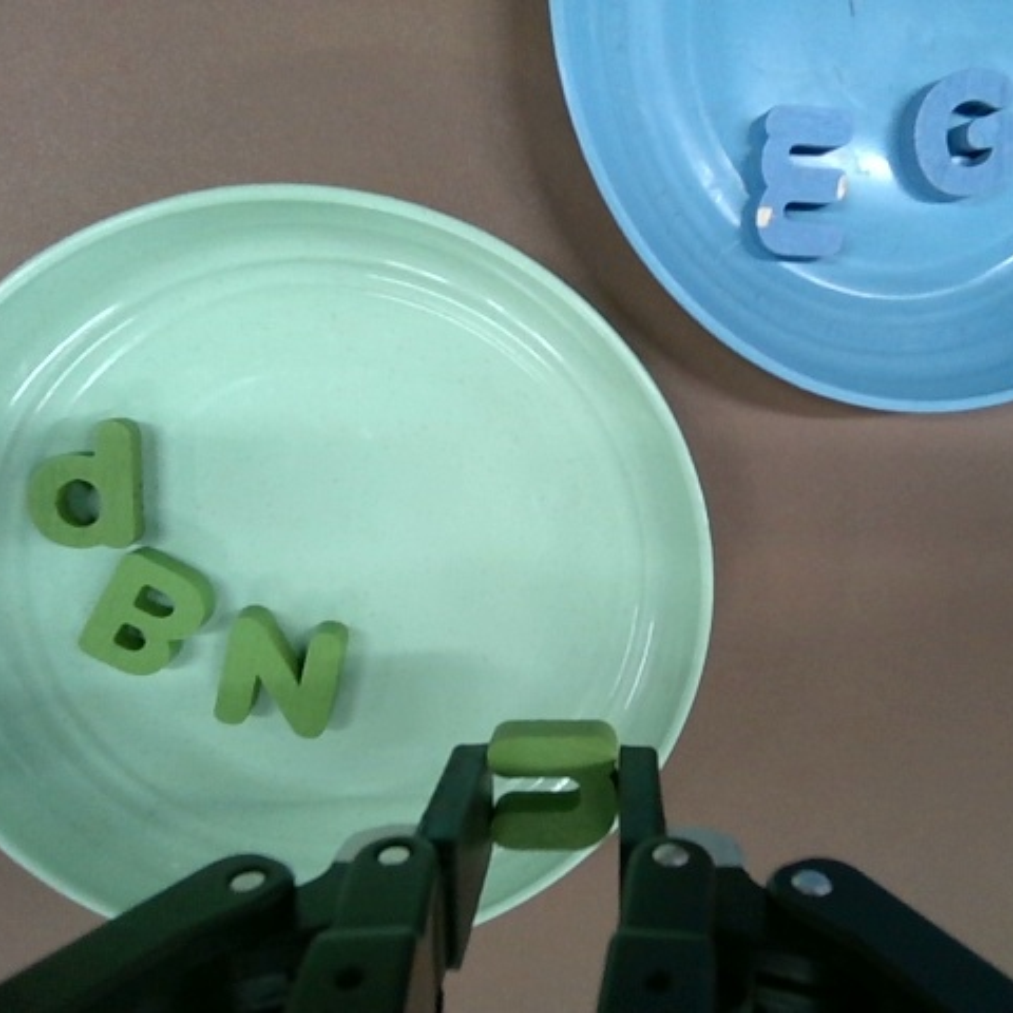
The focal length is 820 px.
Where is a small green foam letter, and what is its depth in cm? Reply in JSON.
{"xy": [262, 655], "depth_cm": 21.5}
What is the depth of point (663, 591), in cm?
22.3
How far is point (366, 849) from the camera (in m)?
0.121
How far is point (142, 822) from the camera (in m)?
0.220
